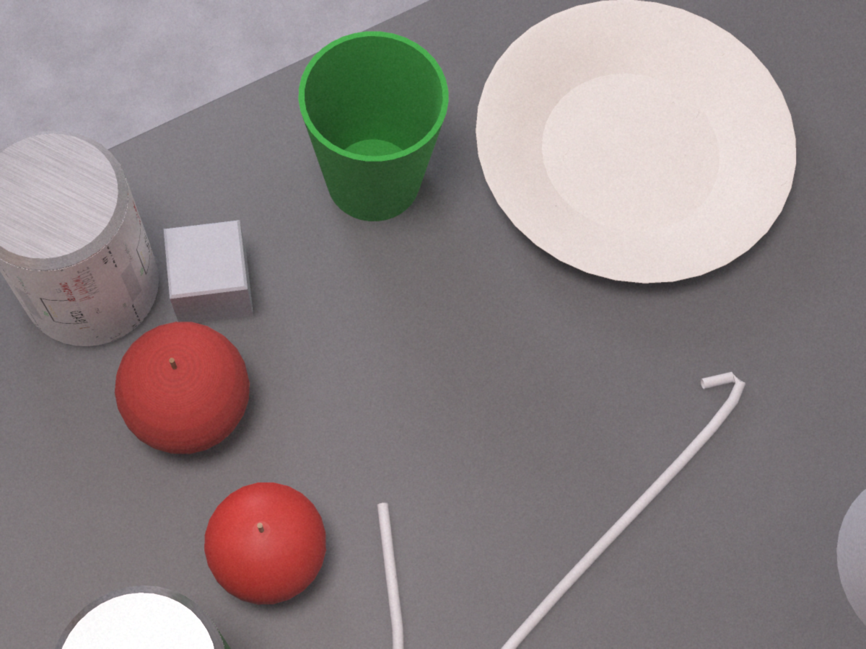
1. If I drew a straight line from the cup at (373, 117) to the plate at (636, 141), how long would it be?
Around 153 mm.
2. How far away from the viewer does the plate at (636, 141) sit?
Roughly 789 mm.
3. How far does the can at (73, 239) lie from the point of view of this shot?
About 636 mm.
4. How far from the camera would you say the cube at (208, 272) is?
It's about 708 mm away.
